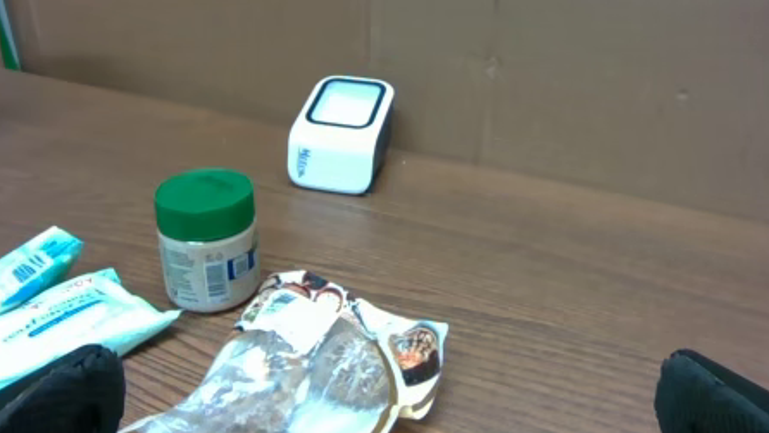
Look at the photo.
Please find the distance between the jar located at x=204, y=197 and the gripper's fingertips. 0.305 metres
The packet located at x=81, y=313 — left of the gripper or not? yes
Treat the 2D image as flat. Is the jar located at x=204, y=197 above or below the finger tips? above
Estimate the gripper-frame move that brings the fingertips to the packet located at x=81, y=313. 0.194 metres left, then 0.152 metres down, then 0.203 metres forward
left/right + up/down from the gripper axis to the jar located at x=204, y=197 0.127 metres left, then 0.100 metres down
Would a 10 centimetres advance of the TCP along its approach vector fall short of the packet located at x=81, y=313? yes
